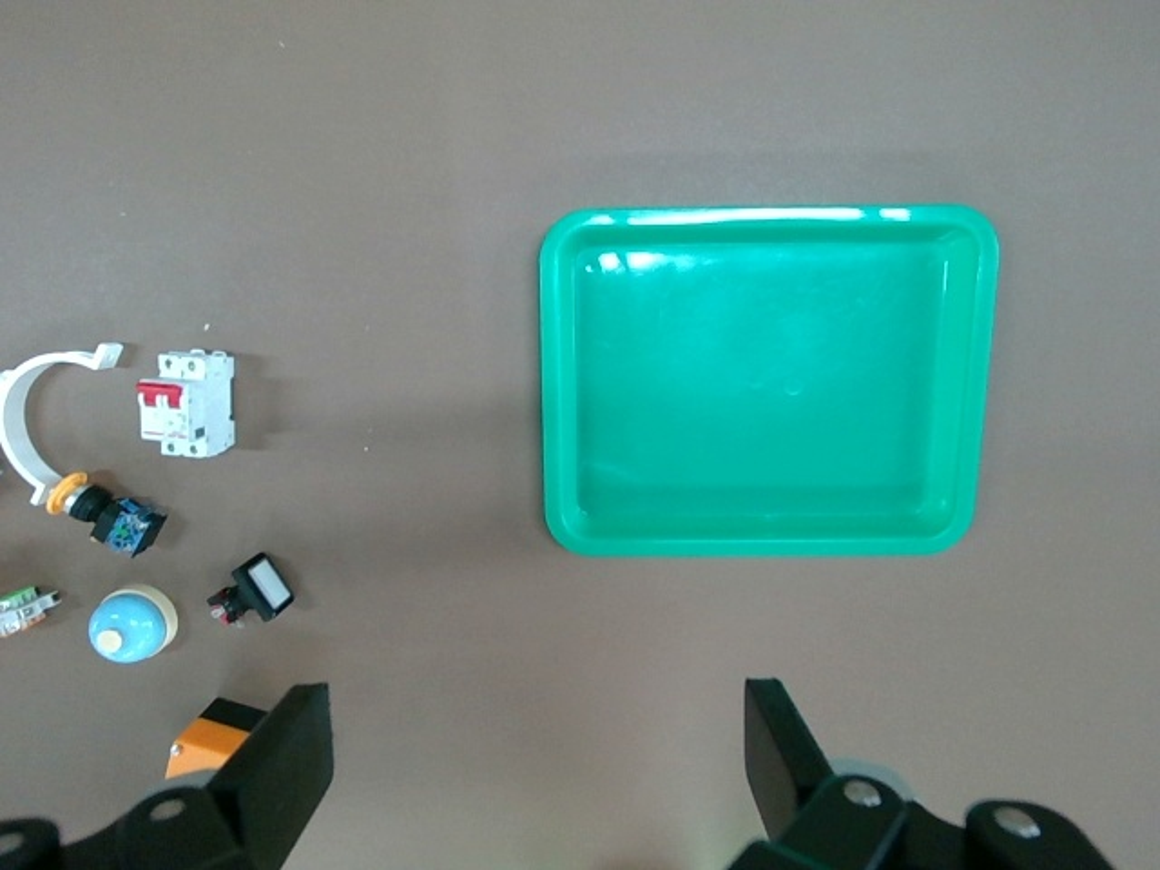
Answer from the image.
Would you say the green tray is wider than 50 cm? Yes or no? No.
depth of the green tray
Measure in centimeters. 55 cm.
